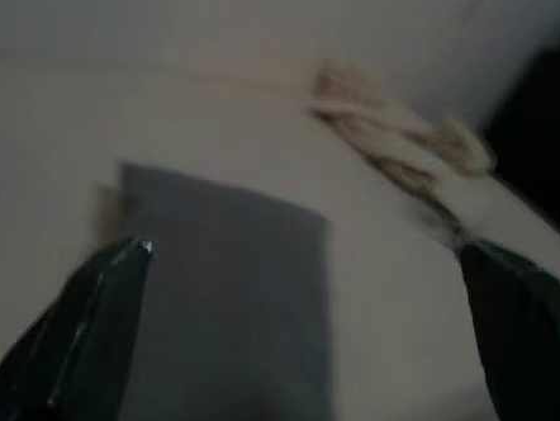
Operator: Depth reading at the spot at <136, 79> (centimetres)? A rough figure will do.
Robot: approximately 92 cm
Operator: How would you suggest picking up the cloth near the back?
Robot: Pinch a raised fold and lift gently.
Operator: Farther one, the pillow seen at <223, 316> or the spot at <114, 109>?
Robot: the spot at <114, 109>
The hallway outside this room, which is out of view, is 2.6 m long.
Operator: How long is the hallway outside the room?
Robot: The hallway is 2.6 m long.
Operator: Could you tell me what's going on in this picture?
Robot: In a dim, blurry view, two dark gripper fingers frame a grey squarish item on a pale surface, with a bunched-up beige cloth farther back.
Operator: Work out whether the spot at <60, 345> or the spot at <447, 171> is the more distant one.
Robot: the spot at <447, 171>
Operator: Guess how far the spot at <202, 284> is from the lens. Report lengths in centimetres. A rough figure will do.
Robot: approximately 47 cm
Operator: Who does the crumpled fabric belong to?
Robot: Can't tell from the photo.
